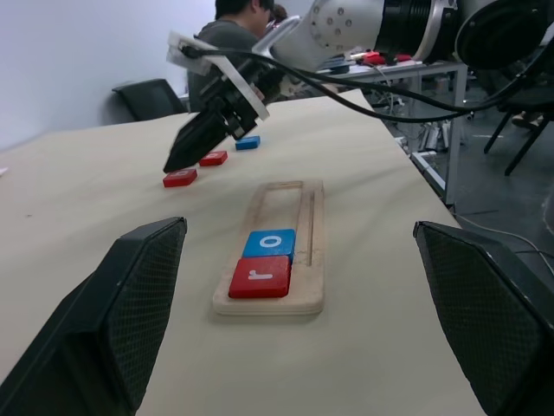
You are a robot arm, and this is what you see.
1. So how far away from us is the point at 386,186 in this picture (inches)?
11.3
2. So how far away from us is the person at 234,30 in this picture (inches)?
36.9
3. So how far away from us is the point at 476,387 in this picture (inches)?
2.8
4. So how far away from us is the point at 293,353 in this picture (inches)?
6.0
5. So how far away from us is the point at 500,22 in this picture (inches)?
9.3
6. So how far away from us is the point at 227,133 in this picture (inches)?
12.3
